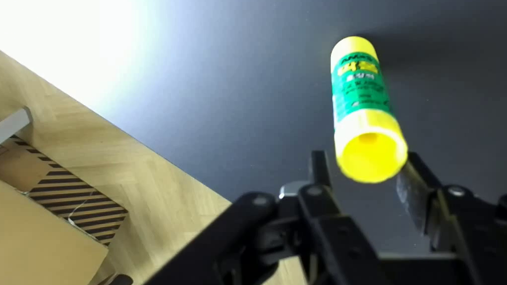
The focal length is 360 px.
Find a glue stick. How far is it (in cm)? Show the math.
Position in the image: (371, 148)
Endpoints: (334, 119), (389, 101)
Size in pixels = √((389 - 334)² + (119 - 101)²) = 58 px
Real size ≈ 2.8 cm
Depth = focal length · real size / size in pixels = 360 · 2.8 / 58 = 17.4 cm
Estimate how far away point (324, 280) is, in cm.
8.8
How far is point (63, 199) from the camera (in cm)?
118.5
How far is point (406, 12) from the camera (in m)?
0.242
